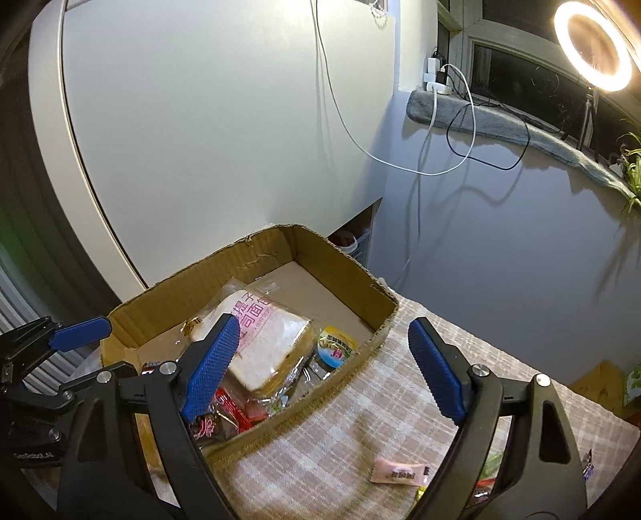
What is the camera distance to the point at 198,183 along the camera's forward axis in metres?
0.276

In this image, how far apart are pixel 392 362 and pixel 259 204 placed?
0.294m

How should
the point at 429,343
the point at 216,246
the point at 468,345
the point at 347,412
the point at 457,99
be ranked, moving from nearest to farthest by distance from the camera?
the point at 429,343, the point at 347,412, the point at 468,345, the point at 216,246, the point at 457,99

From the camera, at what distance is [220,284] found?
0.267m

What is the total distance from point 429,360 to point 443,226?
2.024 ft

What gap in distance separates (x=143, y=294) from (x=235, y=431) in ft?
0.535

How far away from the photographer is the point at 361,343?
0.771 ft

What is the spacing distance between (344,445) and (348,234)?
62.5 cm

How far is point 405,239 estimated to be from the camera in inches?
28.99

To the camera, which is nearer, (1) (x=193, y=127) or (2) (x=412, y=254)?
(1) (x=193, y=127)

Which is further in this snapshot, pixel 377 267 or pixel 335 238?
pixel 377 267

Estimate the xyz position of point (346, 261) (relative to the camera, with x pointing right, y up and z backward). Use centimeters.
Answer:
(2.4, -0.9, -24.5)

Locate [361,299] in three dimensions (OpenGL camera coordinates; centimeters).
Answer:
(3.9, -4.7, -24.5)

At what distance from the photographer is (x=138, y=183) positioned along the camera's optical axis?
211mm

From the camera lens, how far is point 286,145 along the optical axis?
0.360 meters

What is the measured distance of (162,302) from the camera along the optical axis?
0.223 meters

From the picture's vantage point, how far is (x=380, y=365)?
0.721ft

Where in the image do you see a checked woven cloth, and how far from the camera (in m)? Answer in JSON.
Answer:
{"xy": [333, 436], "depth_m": 0.169}
